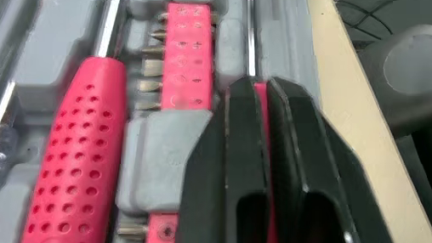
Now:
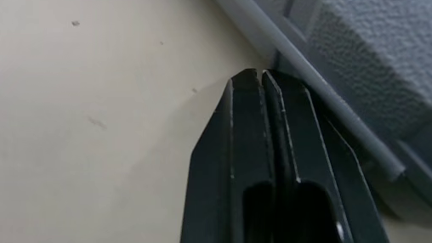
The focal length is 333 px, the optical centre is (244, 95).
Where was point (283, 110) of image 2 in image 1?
on the gripper
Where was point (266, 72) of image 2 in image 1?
on the gripper
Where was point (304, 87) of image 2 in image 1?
on the gripper
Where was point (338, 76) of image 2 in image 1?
out of view
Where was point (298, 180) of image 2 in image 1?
on the gripper
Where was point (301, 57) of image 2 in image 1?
out of view
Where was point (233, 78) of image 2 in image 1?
on the gripper
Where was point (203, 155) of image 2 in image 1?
on the gripper
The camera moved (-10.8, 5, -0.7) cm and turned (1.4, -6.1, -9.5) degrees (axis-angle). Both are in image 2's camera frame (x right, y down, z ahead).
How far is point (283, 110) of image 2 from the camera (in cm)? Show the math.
Match in image 1: it moves with the camera, so can't triangulate
Depth: about 6.6 cm
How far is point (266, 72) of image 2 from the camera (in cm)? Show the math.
Match in image 1: it moves with the camera, so can't triangulate
Depth: about 8.4 cm
